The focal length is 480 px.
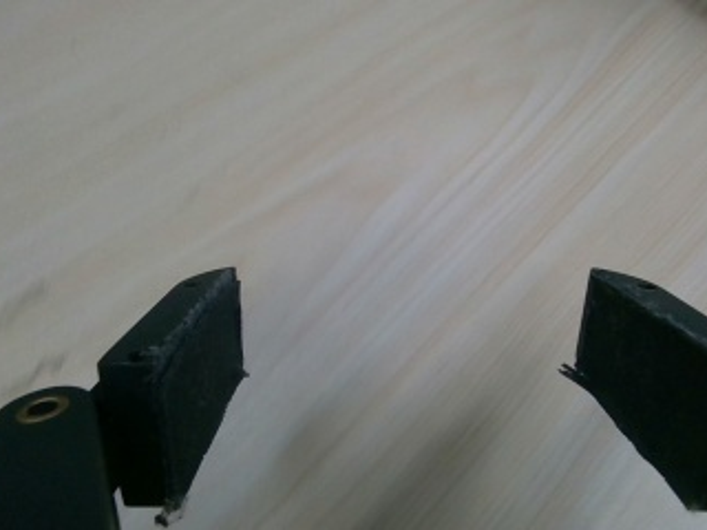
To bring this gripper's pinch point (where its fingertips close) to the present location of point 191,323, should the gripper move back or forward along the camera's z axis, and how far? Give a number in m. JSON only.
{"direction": "back", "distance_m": 0.036}

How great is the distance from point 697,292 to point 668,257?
0.044 ft

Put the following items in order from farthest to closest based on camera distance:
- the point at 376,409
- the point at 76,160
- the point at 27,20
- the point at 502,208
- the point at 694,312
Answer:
the point at 27,20
the point at 76,160
the point at 502,208
the point at 376,409
the point at 694,312

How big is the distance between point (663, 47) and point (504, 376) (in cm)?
16.5

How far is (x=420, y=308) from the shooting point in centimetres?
14.3

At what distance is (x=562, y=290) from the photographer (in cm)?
14.4

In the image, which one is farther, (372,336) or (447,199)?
(447,199)

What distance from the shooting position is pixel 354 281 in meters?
0.15

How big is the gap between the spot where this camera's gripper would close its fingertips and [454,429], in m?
0.04

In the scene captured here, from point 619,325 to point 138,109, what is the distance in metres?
0.19

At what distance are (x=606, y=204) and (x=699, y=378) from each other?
104mm

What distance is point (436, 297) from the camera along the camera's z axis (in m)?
0.14

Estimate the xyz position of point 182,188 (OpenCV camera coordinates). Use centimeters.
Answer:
(-6.0, -2.7, 17.1)

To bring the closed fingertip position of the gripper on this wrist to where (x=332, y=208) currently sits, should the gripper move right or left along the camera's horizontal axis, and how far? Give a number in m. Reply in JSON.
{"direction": "left", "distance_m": 0.020}

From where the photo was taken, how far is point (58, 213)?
16.8cm

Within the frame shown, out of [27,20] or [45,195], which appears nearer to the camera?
[45,195]

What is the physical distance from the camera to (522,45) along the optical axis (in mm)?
201

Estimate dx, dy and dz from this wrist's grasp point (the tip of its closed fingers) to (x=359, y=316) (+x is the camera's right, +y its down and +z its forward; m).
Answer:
(-0.012, 0.008, 0.030)

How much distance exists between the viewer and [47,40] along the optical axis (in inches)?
8.59

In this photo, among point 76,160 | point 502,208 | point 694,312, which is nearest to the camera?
point 694,312

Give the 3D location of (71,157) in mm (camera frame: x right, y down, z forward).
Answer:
(-105, -40, 181)

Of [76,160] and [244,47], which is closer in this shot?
[76,160]

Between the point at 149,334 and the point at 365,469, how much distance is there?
0.239 feet

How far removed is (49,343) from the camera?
14.4 centimetres

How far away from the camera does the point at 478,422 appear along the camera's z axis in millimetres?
126

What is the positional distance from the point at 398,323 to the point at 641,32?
174 mm

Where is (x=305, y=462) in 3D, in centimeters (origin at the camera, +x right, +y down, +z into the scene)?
(-1.2, 5.1, 12.4)
